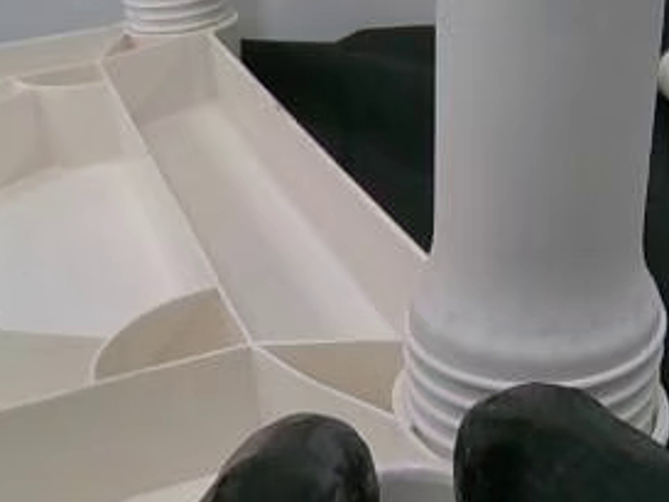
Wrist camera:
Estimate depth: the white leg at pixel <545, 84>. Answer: around 15 centimeters
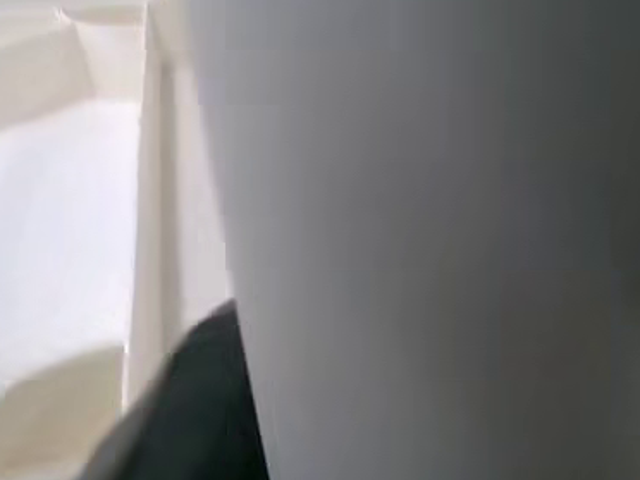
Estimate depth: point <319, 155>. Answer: around 5 centimeters
